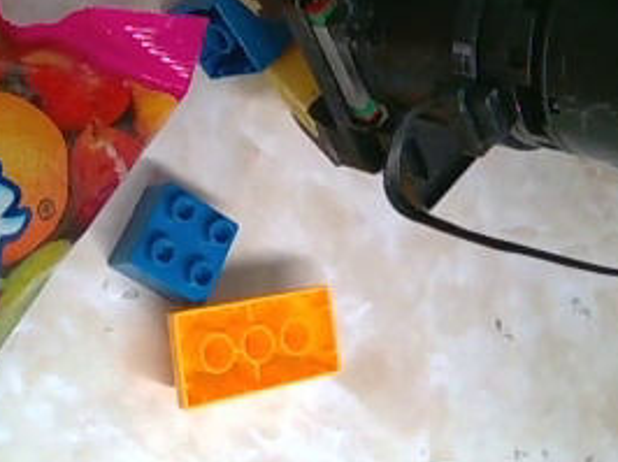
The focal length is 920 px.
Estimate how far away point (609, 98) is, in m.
0.204
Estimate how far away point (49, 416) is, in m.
0.294
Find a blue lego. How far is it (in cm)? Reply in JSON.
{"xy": [175, 242], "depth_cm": 30.8}
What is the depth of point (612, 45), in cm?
20.2
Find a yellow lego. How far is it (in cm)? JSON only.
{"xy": [268, 342], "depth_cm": 31.8}
